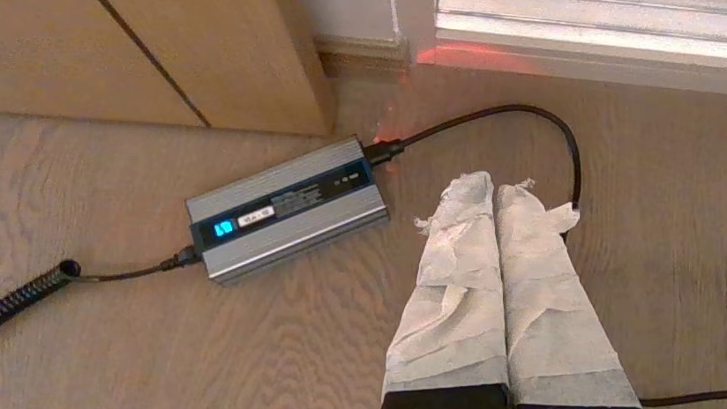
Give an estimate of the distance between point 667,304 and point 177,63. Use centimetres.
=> Straight line: 64.2 cm.
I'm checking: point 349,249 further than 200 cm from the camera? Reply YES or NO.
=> NO.
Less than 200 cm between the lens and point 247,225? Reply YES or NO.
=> YES.
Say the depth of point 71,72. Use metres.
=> The depth is 0.707 m.
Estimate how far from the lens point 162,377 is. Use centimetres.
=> I'd say 73.4 cm.
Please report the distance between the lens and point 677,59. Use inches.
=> 28.4 in from the camera.
